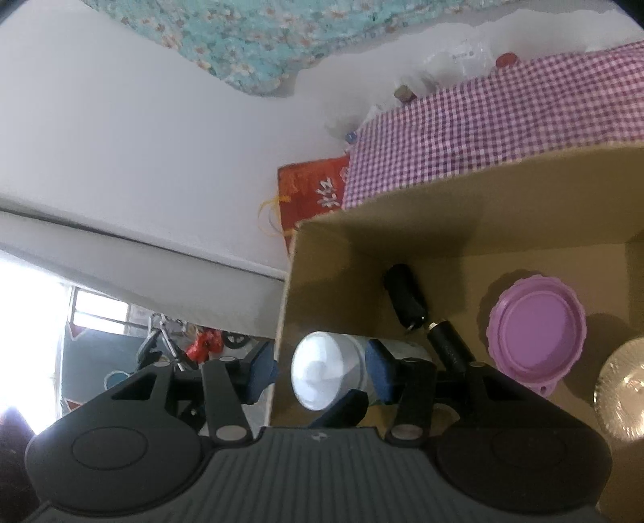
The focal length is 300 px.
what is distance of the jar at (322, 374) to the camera Approximately 168mm
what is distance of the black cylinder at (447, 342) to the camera Approximately 202mm
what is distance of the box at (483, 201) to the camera Approximately 142mm
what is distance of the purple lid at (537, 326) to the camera Approximately 159mm
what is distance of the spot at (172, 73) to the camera Approximately 648mm
